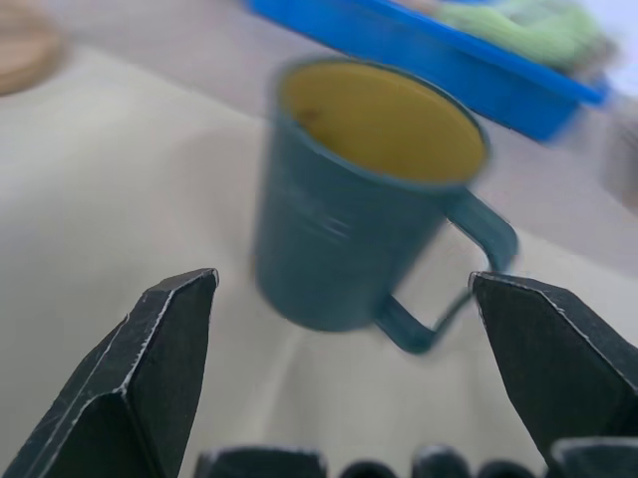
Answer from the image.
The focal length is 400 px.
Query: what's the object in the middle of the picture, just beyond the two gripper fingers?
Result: a teal mug with a yellow inside
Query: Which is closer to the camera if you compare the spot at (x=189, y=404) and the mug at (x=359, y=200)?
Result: spot at (x=189, y=404)
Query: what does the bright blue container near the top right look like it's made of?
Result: it looks like it's made of plastic.
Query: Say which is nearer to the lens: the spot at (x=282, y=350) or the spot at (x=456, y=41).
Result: spot at (x=282, y=350)
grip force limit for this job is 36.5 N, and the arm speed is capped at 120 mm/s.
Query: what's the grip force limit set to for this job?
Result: the grip force limit is 36.5 N.
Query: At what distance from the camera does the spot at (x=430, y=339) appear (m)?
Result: 0.163
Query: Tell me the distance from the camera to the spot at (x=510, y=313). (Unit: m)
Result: 0.086
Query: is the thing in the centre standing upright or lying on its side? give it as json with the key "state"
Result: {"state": "upright"}
